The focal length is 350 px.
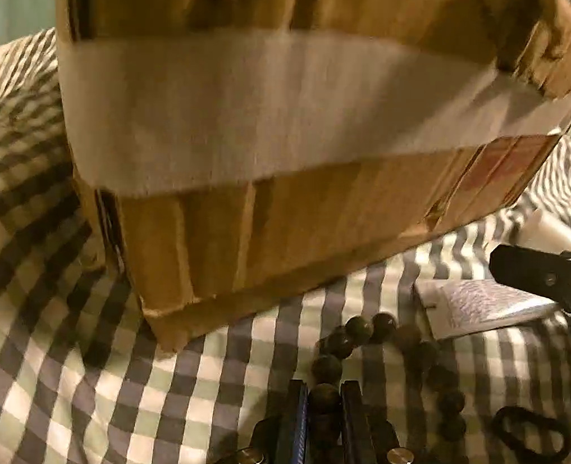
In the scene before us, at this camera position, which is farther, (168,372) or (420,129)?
(168,372)

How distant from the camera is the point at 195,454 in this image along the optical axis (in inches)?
3.69

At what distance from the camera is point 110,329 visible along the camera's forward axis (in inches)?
4.85

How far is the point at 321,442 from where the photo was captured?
0.099 m

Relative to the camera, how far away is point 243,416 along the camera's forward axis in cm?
10.7

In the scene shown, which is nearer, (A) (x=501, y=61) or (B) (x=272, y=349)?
(A) (x=501, y=61)

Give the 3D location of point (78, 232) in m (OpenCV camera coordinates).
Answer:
(-0.104, -0.005, 0.153)

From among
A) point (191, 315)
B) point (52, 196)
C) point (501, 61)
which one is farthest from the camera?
point (52, 196)

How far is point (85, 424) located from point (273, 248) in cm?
8.1

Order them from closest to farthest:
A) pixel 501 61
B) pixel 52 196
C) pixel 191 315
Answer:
pixel 501 61, pixel 191 315, pixel 52 196

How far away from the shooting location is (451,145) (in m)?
0.096

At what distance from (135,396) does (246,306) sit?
5.3 cm

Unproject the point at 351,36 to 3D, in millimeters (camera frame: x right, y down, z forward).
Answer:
(10, -34, 52)

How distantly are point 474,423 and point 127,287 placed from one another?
159 millimetres

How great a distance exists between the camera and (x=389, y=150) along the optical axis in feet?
0.272

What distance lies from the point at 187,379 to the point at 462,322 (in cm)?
12.4

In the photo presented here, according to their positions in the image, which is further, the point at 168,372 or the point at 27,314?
the point at 168,372

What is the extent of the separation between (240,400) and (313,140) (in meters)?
0.091

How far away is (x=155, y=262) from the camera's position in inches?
2.90

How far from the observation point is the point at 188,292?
0.284ft

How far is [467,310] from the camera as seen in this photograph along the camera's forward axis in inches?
5.78

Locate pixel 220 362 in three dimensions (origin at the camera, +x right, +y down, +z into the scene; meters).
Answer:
(-0.025, 0.048, 0.122)

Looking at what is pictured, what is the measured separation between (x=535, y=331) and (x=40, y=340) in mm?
230
